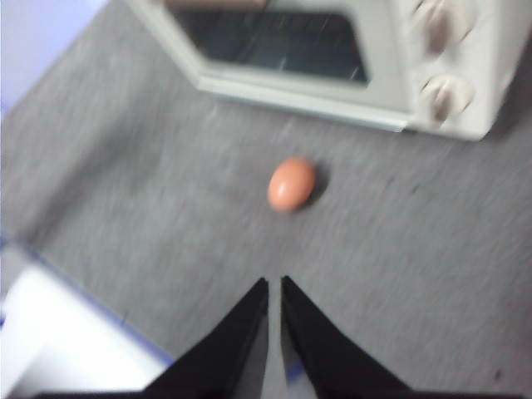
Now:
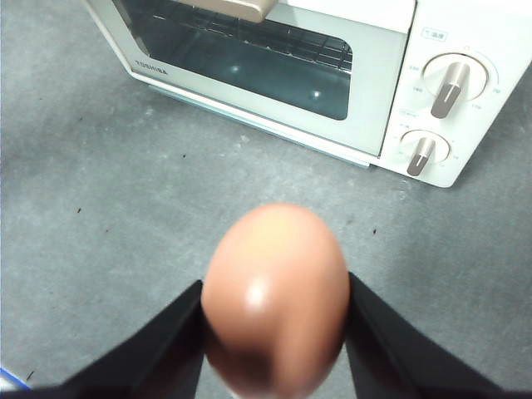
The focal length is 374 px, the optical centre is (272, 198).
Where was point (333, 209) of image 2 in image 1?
[374, 173]
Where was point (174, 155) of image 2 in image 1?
[233, 144]
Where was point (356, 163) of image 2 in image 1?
[393, 127]
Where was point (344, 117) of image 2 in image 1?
[370, 79]
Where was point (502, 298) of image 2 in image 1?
out of view
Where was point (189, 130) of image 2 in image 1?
[247, 122]
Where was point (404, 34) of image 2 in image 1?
out of view
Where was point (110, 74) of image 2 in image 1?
[185, 87]
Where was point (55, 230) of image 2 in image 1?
[143, 211]
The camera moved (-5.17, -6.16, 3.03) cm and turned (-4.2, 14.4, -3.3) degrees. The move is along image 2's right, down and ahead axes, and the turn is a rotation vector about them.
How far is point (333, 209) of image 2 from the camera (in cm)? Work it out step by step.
Match in image 1: (374, 173)
Lens distortion: small
Corrected for the turn = (374, 173) rotated by (4.2, -14.4, 3.3) degrees = (280, 150)
Shift in y = 150 - 209 = -59 px
Pixels from centre = 150 - 198 = -48 px
Depth = (focal length * move down - pixels from centre * move ahead) / shift = (374 * (-6.16) - (-48) * 3.03) / (-59) = (-2303.84 - (-145.44)) / (-59) = -2158.4 / (-59) = 36.6 cm
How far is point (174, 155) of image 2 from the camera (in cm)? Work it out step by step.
Match in image 1: (233, 144)
Lens distortion: small
Corrected for the turn = (233, 144) rotated by (4.2, -14.4, 3.3) degrees = (136, 106)
Shift in y = 106 - 155 = -49 px
Pixels from centre = 106 - 198 = -92 px
Depth = (focal length * move down - pixels from centre * move ahead) / shift = (374 * (-6.16) - (-92) * 3.03) / (-49) = (-2303.84 - (-278.76)) / (-49) = -2025.08 / (-49) = 41.3 cm
